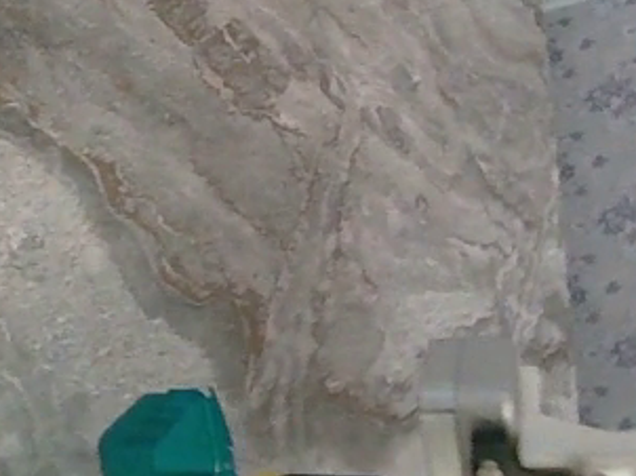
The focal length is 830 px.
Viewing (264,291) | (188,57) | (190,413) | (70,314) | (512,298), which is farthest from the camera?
(512,298)

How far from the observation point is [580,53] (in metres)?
0.795

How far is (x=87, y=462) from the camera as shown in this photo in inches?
11.98

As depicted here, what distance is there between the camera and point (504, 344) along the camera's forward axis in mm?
230

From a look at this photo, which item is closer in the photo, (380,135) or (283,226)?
(283,226)

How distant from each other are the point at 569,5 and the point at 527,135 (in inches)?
8.34

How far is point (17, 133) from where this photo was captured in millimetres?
293

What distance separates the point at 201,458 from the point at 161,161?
14.5cm

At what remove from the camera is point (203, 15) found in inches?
14.93

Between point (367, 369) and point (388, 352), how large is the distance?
0.024 metres

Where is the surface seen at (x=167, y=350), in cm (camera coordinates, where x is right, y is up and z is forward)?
(-6.2, -4.6, 34.0)

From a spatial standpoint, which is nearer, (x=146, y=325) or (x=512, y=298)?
(x=146, y=325)

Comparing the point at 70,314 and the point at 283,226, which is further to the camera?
the point at 283,226

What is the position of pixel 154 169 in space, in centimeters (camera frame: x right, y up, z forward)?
(-6.9, 2.9, 34.5)

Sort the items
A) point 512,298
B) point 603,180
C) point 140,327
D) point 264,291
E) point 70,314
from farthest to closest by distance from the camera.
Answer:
point 603,180, point 512,298, point 264,291, point 140,327, point 70,314

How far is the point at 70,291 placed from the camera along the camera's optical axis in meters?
0.305

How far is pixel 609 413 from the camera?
29.13 inches

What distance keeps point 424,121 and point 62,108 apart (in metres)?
0.284

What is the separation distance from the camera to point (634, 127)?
0.756 m

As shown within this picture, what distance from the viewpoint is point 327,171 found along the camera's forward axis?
445 millimetres

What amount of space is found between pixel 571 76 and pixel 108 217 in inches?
23.43

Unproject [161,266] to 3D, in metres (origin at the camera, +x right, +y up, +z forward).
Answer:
(-0.065, -0.011, 0.343)

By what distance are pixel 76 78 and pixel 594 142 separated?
0.578 metres
